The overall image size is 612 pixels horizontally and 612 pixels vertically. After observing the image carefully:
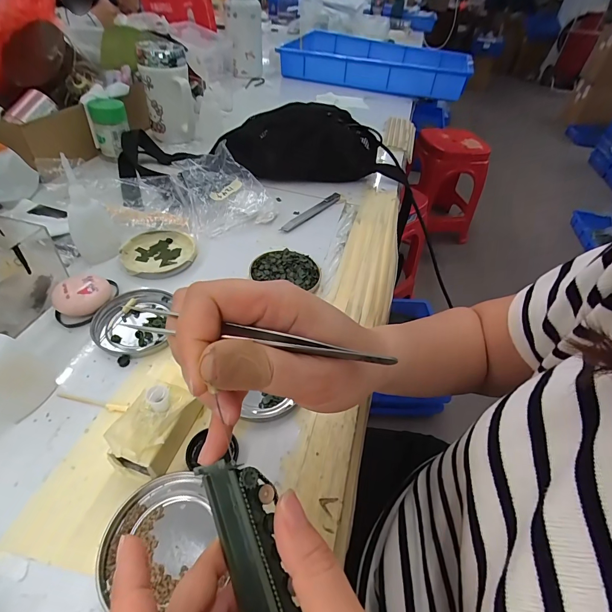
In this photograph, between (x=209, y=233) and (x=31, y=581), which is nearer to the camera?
(x=31, y=581)

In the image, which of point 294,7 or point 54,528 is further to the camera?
point 294,7

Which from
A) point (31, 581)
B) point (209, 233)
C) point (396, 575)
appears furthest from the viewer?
point (209, 233)

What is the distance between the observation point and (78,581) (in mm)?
197

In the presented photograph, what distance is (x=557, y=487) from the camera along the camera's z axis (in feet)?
0.552

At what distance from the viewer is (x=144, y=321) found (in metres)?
0.330

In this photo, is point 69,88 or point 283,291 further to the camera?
point 69,88

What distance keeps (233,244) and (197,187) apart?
101 millimetres

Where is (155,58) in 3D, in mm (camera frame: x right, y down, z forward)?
(-237, -391, 542)

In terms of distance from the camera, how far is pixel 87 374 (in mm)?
290

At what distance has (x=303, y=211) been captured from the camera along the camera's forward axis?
0.498 m

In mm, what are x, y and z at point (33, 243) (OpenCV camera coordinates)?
(-242, -55, 306)

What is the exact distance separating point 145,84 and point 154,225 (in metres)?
0.308

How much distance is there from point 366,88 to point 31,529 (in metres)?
1.186

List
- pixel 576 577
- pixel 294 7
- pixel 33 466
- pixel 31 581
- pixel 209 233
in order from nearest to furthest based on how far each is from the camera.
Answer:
pixel 576 577 < pixel 31 581 < pixel 33 466 < pixel 209 233 < pixel 294 7

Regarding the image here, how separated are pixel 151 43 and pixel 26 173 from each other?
0.946ft

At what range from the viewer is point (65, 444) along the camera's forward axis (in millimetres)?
249

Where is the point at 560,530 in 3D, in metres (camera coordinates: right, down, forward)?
(0.116, 0.103, 0.157)

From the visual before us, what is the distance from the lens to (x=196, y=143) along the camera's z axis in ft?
2.038

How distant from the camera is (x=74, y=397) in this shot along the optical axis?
27.4 cm

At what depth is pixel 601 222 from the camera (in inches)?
79.76

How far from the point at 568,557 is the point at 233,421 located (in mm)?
161

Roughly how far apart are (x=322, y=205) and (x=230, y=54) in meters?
0.697
